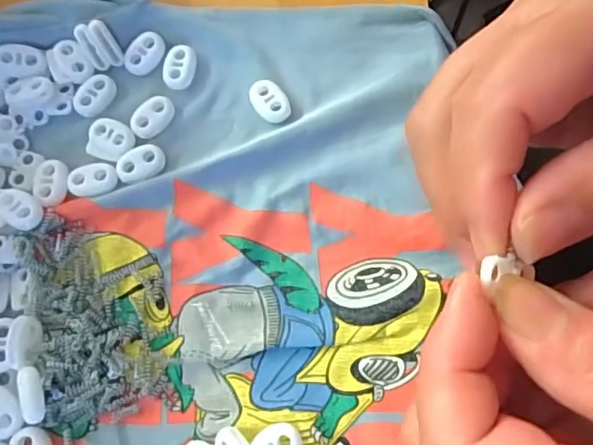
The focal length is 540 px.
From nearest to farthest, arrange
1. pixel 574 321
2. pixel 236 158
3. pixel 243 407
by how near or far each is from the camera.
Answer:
pixel 574 321 < pixel 243 407 < pixel 236 158

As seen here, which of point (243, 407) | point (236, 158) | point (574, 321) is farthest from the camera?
point (236, 158)

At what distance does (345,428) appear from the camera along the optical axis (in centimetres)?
21.4

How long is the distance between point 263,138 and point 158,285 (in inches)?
3.17

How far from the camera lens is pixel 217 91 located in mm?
263

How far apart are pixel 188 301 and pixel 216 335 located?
0.77 inches

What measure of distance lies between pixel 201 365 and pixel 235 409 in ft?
0.076

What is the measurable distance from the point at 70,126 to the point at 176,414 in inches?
5.65

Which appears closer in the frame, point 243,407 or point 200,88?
point 243,407

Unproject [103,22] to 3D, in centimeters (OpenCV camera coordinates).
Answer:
(-9.1, -9.5, 26.5)

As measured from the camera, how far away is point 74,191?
0.252 m

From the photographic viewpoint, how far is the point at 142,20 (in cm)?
26.8

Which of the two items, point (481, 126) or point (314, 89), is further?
point (314, 89)

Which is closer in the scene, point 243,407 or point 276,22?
point 243,407

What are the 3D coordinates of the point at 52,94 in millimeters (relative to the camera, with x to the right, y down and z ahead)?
(-116, -61, 266)

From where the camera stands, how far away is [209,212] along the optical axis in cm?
24.6

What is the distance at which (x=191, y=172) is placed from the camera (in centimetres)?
24.9

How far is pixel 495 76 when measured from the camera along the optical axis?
0.122 m

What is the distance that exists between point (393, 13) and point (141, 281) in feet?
0.564

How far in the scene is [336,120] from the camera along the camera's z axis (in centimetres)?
25.0

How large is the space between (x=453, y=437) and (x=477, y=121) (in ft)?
0.229

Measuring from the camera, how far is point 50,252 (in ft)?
0.802

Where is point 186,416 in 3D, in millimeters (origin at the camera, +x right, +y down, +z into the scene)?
(-45, 79, 223)
